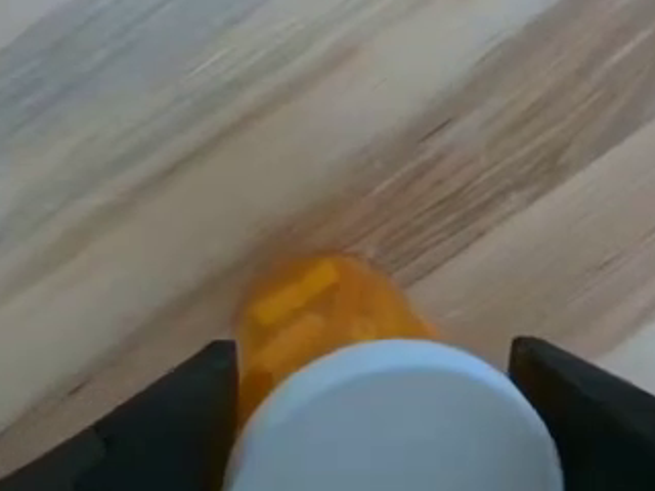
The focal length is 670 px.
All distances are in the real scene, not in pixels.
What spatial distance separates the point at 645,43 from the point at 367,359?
0.11m

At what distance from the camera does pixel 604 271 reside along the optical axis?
154mm

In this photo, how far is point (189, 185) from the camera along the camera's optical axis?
0.13 m

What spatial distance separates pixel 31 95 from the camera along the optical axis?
121 mm

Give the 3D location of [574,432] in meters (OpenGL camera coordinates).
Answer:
(0.031, -0.024, -0.084)

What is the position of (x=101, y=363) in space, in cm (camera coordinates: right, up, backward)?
(-4.8, -2.5, -13.9)

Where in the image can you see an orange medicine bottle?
[316,299]

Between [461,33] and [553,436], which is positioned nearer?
[553,436]

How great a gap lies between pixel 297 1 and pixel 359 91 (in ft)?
0.07

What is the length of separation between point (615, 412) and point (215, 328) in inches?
3.38

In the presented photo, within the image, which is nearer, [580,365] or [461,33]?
[580,365]

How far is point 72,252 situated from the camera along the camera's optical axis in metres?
0.13

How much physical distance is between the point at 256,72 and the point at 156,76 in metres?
0.02

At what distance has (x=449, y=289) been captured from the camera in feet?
0.49

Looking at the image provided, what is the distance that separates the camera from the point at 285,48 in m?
0.13

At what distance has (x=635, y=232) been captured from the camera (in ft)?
0.50

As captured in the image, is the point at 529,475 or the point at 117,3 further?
the point at 117,3

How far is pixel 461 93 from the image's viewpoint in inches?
5.42
